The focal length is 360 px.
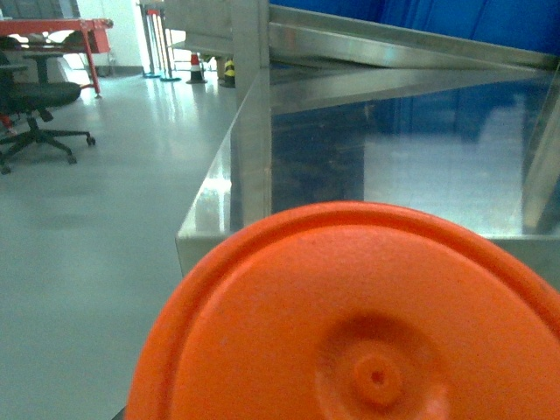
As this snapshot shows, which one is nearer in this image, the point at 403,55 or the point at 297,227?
the point at 297,227

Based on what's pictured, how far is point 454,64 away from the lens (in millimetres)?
667

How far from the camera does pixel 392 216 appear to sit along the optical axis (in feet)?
0.255

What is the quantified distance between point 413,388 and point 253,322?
0.103 ft

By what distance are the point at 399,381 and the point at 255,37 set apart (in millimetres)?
673

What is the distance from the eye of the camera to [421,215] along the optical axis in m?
0.078

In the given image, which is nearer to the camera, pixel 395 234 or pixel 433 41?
pixel 395 234

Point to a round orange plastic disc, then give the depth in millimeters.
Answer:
(359, 325), 68 millimeters

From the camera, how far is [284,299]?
7.0 centimetres

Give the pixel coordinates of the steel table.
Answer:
(214,206)

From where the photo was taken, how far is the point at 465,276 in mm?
69

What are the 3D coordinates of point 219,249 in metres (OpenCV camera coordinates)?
(-0.015, 0.007, 0.077)

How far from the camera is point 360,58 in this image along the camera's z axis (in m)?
0.666

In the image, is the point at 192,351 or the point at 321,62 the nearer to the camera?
the point at 192,351

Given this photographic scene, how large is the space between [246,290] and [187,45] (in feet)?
2.453

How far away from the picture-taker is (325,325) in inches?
2.66

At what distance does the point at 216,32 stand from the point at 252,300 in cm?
71.5

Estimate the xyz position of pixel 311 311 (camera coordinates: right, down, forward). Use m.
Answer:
(0.005, 0.018, 0.069)

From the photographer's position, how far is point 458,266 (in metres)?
0.070
